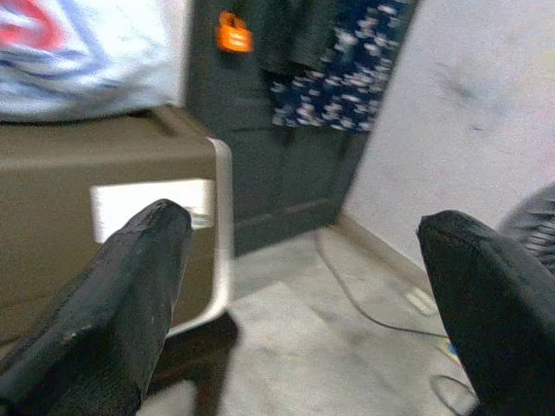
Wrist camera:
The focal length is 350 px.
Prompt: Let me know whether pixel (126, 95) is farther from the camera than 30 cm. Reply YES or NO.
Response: YES

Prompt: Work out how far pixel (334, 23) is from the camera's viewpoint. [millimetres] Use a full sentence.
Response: Pixel (334, 23) appears at a camera distance of 910 mm.

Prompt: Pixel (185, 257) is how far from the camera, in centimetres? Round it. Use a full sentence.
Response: The depth of pixel (185, 257) is 10 cm.

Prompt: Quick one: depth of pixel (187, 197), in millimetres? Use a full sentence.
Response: The estimated depth of pixel (187, 197) from the camera is 335 mm.

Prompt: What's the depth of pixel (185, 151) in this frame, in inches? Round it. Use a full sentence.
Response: The range from the camera to pixel (185, 151) is 13 in.

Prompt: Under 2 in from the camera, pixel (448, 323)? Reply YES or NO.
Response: NO

